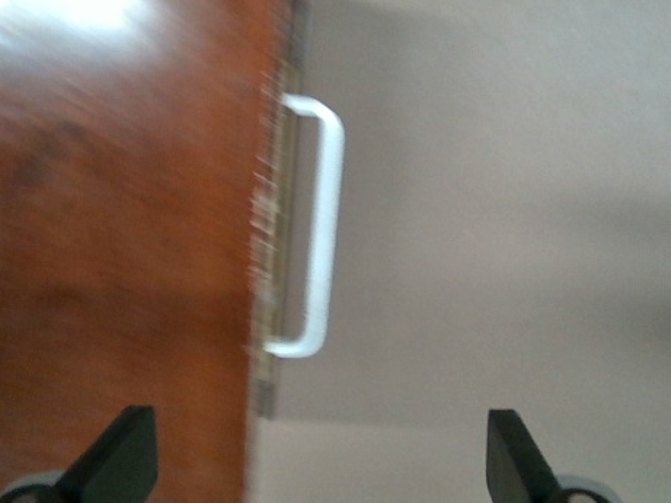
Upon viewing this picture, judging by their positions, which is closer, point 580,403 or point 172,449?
point 172,449

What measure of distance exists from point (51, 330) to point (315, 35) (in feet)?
1.035

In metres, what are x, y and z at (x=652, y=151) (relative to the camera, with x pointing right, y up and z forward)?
(0.298, 0.094, 0.512)

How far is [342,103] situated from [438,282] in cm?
19.1

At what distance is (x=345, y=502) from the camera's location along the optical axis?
599 millimetres

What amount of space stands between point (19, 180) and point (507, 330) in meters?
0.438

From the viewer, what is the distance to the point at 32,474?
0.338 meters

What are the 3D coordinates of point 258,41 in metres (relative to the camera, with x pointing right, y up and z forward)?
(-0.039, 0.106, 0.280)

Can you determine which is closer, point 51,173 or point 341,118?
point 51,173

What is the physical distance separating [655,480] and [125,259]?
0.594 m

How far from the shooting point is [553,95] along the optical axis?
49.8 cm

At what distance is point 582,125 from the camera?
0.505 m

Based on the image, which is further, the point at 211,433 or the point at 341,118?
the point at 341,118

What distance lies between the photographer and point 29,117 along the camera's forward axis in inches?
11.33

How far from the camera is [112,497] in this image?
0.129 metres

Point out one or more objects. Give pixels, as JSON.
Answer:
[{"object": "handle", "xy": [325, 228]}]

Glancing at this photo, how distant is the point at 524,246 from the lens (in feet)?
1.752

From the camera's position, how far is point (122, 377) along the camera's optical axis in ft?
1.071
